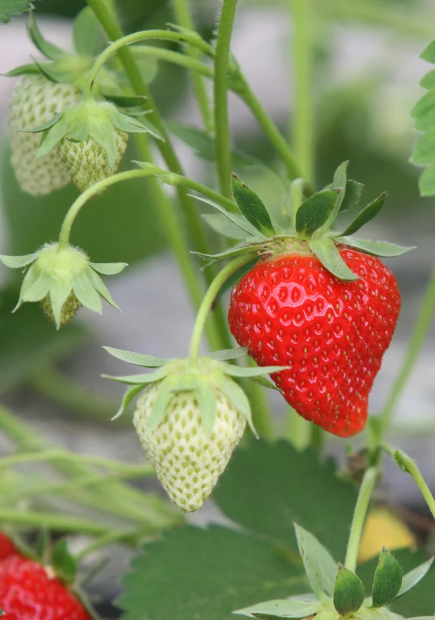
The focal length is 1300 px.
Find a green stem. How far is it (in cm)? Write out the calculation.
Pixel: (209, 302)
Edges: (188, 364), (244, 253)
Span in the image = sqrt((244 - 188)^2 + (364 - 253)^2) = 124 px
Real span: about 2.4 cm
Depth = focal length * real span / span in the image = 1300 * 2.4 / 124 = 25.2 cm
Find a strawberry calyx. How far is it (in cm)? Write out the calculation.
Pixel: (301, 225)
Edges: (206, 221), (412, 248)
Span in the image = sqrt((412 - 206)^2 + (248 - 221)^2) = 208 px
Real span: about 4.3 cm
Depth = focal length * real span / span in the image = 1300 * 4.3 / 208 = 26.9 cm
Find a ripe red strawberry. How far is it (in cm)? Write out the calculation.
Pixel: (318, 332)
Edges: (280, 254), (364, 424)
Span in the image = sqrt((364 - 280)^2 + (424 - 254)^2) = 190 px
Real span: about 3.9 cm
Depth = focal length * real span / span in the image = 1300 * 3.9 / 190 = 26.7 cm
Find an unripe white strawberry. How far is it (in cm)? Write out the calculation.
Pixel: (188, 445)
Edges: (161, 381), (202, 505)
Span in the image = sqrt((202 - 161)^2 + (505 - 381)^2) = 131 px
Real span: about 2.5 cm
Depth = focal length * real span / span in the image = 1300 * 2.5 / 131 = 24.8 cm
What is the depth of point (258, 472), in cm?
33.5
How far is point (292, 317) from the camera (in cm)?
26.2
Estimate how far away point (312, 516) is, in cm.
32.8
